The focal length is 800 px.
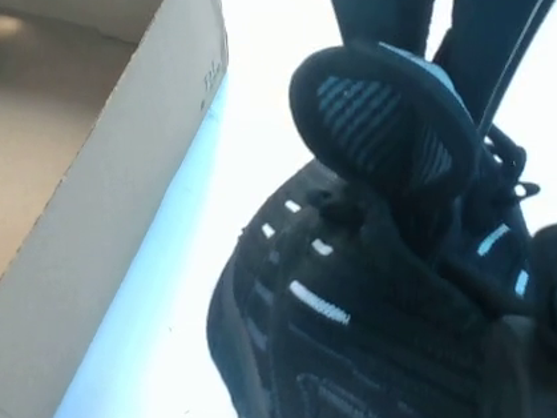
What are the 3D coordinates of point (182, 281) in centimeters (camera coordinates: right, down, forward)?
(-5.8, 4.4, 48.6)

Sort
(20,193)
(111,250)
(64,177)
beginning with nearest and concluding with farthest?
1. (64,177)
2. (111,250)
3. (20,193)

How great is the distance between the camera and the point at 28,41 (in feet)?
1.929

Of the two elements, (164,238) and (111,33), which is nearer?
(164,238)

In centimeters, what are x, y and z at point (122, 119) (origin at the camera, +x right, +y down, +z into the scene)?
(-8.1, -4.7, 41.8)

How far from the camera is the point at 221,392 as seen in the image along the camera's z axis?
0.450m

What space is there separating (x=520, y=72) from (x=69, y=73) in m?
0.309

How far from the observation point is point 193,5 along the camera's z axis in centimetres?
46.3

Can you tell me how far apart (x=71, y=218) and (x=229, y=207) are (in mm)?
134

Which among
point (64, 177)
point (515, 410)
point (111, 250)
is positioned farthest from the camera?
point (111, 250)

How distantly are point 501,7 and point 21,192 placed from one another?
0.411 m

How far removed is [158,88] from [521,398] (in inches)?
15.25

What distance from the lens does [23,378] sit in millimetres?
397

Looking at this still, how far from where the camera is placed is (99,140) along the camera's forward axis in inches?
15.65

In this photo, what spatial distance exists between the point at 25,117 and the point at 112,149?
0.167 m

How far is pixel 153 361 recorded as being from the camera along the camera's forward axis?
0.463 m

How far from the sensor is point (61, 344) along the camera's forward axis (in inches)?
16.84

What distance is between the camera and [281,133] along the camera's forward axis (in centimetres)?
53.2

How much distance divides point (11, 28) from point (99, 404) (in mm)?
298

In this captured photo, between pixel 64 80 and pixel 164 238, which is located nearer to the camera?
pixel 164 238

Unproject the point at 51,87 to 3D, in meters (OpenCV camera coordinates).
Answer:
(-0.159, -0.085, 0.566)

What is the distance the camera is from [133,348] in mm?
468

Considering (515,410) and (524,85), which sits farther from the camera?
(524,85)
